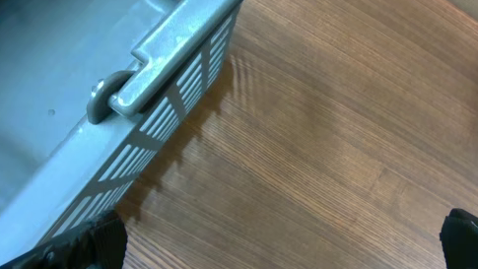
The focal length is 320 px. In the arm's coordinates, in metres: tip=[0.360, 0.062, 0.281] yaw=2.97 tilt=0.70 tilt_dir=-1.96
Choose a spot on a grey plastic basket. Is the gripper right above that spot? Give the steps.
Grey plastic basket: at (86, 1)
Where the gripper would land: (239, 198)
Gap right in the image: about -0.184 m
Gap up in the image: about 0.217 m
Image right, in the arm's axes = (cos(yaw), sin(yaw)) = (cos(2.97), sin(2.97)) = (-0.985, 0.171)
Image up, in the arm's axes = (-sin(yaw), cos(yaw)) = (-0.171, -0.985)
Move = gap right * image right + gap up * image up = -0.184 * (-0.985, 0.171) + 0.217 * (-0.171, -0.985) = (0.144, -0.245) m
New position = tip + move = (0.360, 0.062) + (0.144, -0.245) = (0.504, -0.183) m
Length of the move = sqrt(0.144^2 + (-0.245)^2) = 0.284 m
Lined up (within 0.02 m)? 0.284 >= 0.02, so no
